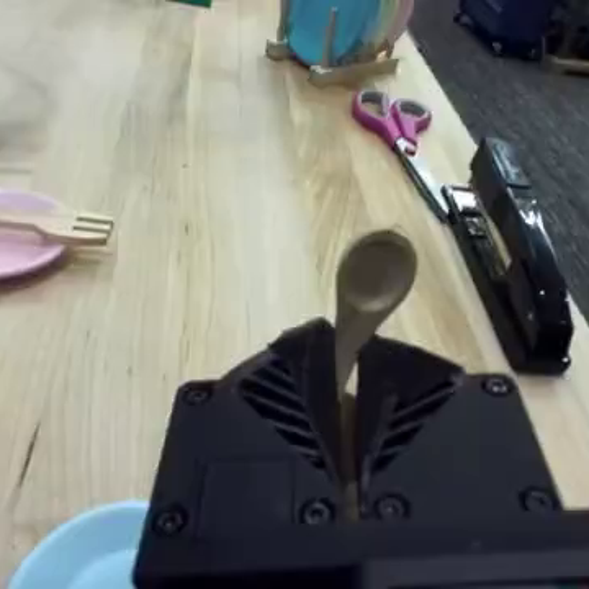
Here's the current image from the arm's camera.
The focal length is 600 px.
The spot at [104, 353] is zero centimetres above the work surface.
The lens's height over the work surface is twenty-four centimetres.
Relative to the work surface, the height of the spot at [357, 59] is two centimetres.
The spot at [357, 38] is five centimetres above the work surface.
